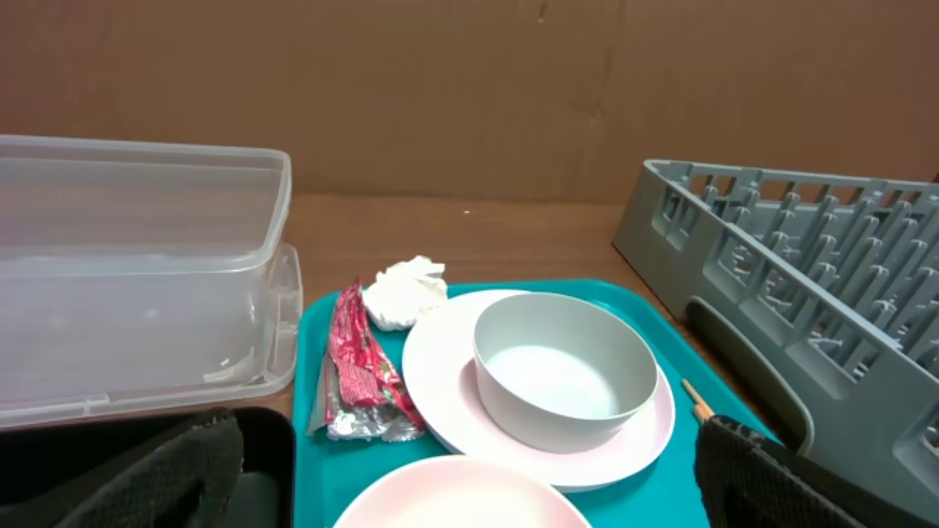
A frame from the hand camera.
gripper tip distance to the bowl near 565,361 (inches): 11
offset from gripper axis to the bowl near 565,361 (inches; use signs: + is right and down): [3, 6]
